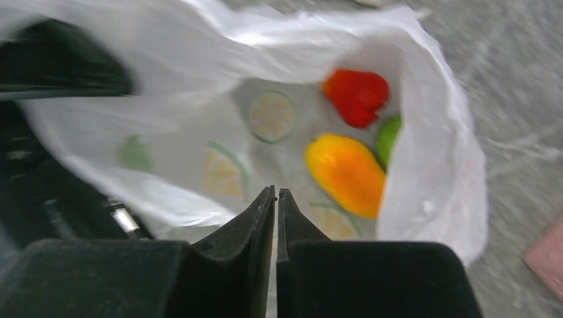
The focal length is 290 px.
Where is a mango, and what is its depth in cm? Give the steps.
Position in the image: (340, 162)
Opposite edges: (329, 194), (371, 152)
Size in pixels = sqrt((371 - 329)**2 + (194 - 152)**2) = 59 px
True size ~ 6.5 cm
Distance = focal length * true size / size in pixels = 290 * 6.5 / 59 = 31.9 cm
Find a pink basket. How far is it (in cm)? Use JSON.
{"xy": [544, 255], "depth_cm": 32.1}
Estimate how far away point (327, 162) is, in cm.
29.9
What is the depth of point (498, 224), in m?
0.342
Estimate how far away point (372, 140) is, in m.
0.344
